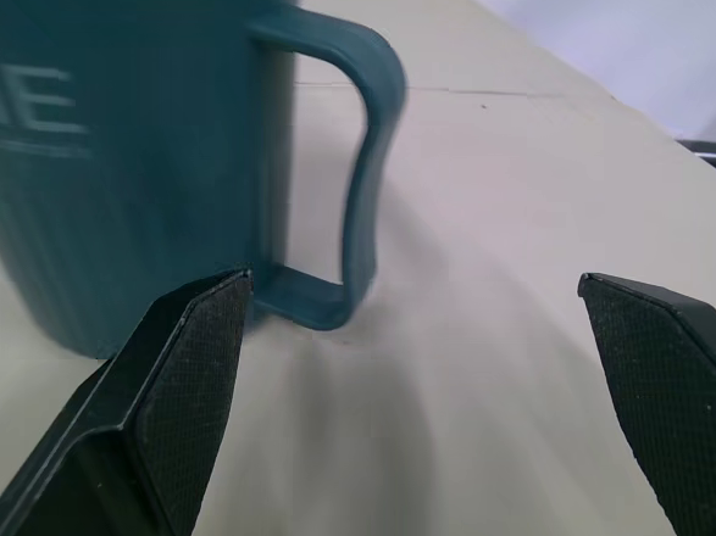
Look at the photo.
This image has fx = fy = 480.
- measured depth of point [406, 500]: 114mm.
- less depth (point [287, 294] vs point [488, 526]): Point [488, 526].
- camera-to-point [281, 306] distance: 141mm.
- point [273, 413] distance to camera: 126mm.
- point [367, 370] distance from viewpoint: 140mm.
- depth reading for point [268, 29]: 90mm.
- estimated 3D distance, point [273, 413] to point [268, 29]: 91mm.
